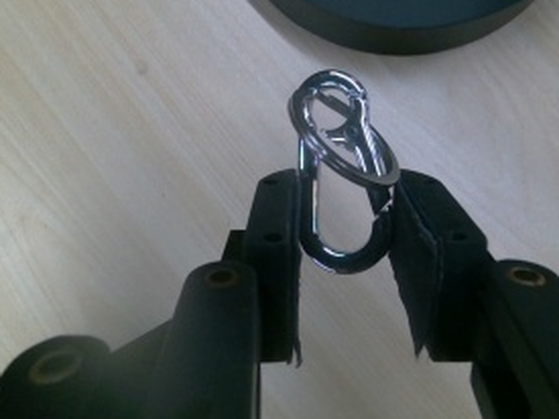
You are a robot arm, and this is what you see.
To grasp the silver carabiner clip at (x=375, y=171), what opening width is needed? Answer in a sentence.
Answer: I'd put it at 2.4 cm.
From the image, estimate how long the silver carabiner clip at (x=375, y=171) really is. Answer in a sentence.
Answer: It's about 4.9 cm long.
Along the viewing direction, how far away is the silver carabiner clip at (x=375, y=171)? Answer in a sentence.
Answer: It's 10.4 cm away.
